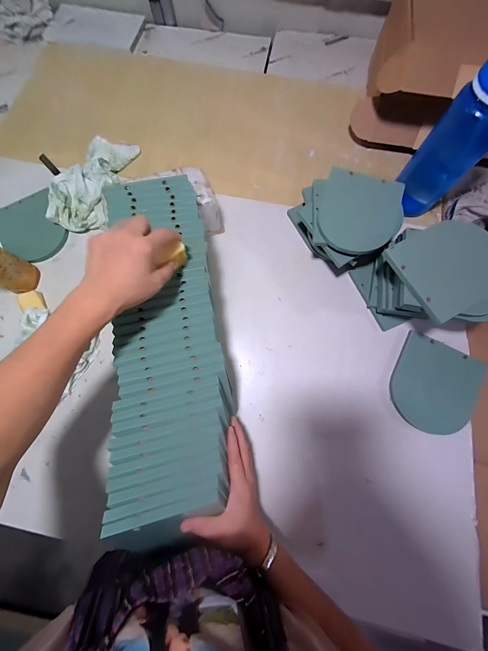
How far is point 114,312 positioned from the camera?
257mm

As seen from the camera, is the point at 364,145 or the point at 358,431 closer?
the point at 358,431

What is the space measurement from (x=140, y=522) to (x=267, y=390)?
270 millimetres

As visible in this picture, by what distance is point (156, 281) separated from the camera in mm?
280

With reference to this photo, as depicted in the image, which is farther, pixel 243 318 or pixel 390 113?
pixel 390 113

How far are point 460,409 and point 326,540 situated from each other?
33.8cm

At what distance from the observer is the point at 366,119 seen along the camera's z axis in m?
0.564

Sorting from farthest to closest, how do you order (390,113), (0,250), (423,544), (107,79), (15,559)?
(15,559), (107,79), (390,113), (0,250), (423,544)

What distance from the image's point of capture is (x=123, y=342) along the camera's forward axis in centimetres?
33.2

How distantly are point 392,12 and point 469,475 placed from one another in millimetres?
1044

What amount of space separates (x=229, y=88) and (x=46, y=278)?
71.6cm

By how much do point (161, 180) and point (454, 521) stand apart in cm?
76.5

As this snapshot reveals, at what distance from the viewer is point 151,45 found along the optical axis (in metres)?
0.725

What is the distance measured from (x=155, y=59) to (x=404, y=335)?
1.022 meters

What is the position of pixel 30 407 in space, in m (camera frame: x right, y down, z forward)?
(-0.215, 0.082, 0.231)

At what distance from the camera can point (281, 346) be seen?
1.558 feet

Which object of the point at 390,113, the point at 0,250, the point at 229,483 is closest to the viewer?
the point at 229,483

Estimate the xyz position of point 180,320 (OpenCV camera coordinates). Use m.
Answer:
(-0.094, -0.007, 0.340)

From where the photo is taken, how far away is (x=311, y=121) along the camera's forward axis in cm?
61.9

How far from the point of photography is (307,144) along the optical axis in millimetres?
606

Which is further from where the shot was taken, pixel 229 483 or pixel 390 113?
pixel 390 113

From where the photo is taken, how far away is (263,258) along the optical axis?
1.734ft

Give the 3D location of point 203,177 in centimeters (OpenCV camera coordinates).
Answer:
(-8.2, -29.9, 46.3)
